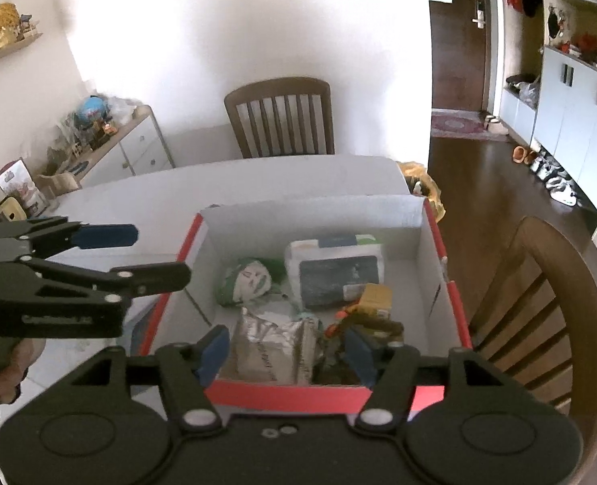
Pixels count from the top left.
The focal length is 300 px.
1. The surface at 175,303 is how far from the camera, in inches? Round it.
Approx. 11 inches
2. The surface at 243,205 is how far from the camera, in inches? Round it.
Approx. 14 inches
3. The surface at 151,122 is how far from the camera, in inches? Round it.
Approx. 48 inches
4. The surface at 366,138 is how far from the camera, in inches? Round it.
Approx. 49 inches
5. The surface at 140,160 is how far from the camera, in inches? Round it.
Approx. 45 inches
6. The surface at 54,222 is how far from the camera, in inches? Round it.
Approx. 6 inches
